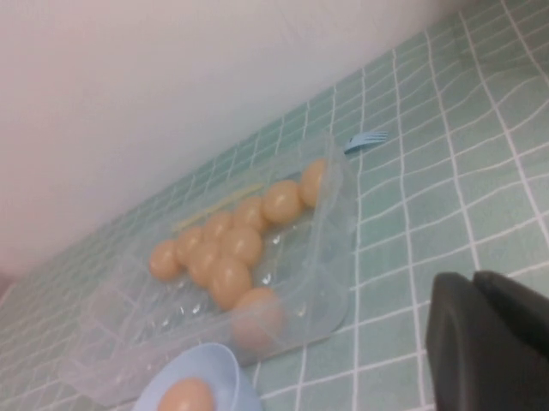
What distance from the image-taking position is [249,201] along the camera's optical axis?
0.559 m

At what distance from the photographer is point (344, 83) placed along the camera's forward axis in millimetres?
744

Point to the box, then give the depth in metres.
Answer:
(326, 257), 0.394 metres

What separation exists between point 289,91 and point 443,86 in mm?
287

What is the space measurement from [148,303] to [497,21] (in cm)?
51.9

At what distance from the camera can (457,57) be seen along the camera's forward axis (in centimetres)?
57.7

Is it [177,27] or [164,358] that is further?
[177,27]

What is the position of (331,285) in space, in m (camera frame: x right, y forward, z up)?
(0.048, 0.387, -0.056)

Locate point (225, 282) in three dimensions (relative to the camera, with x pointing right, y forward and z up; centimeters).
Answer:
(-3.9, 47.9, -6.6)

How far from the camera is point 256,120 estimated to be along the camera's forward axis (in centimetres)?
83.2

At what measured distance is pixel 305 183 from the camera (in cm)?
51.3

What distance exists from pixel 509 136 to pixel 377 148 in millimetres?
150

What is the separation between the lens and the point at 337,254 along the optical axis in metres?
0.415

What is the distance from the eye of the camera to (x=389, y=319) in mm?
369

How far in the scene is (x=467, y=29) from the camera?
24.12 inches

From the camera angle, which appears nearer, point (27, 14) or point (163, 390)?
point (163, 390)

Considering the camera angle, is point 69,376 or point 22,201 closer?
point 69,376

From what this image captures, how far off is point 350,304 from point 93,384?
0.271 meters
